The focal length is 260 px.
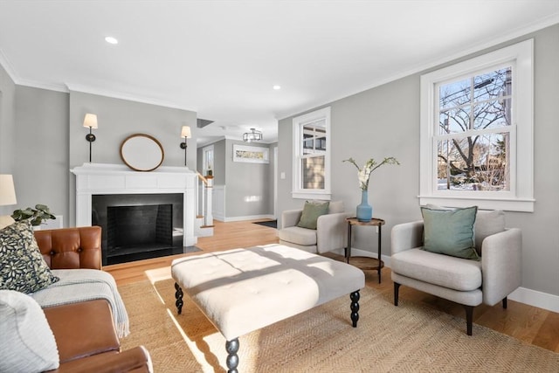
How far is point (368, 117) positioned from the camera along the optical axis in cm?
364

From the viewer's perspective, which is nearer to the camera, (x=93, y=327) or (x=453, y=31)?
(x=93, y=327)

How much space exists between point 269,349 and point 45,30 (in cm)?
329

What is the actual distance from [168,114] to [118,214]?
1789mm

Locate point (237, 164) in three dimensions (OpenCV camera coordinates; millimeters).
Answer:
(-1231, -635, 7648)

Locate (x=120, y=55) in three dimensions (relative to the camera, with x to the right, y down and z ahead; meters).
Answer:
(-1.73, -1.42, 2.85)

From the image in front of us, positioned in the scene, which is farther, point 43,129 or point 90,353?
point 43,129

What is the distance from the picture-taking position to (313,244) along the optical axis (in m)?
3.26

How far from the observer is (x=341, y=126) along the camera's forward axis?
4.06 metres

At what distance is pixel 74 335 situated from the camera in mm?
1064

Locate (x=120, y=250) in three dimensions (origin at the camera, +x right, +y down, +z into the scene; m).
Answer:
(-2.45, 0.99, 4.07)

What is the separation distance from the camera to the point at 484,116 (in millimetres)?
2682

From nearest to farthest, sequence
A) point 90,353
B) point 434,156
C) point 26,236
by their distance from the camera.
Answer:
point 90,353, point 26,236, point 434,156

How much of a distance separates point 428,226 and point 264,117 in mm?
3988

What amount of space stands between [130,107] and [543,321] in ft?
17.5

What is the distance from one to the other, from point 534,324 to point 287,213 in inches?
107

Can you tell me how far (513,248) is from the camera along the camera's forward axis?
6.69 feet

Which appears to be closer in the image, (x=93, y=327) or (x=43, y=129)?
(x=93, y=327)

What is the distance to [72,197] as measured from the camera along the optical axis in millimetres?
3740

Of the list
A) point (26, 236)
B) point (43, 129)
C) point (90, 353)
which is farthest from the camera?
point (43, 129)

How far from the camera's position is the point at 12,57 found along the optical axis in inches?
114

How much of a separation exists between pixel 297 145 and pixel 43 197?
3.95m

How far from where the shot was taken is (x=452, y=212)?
2.27 metres
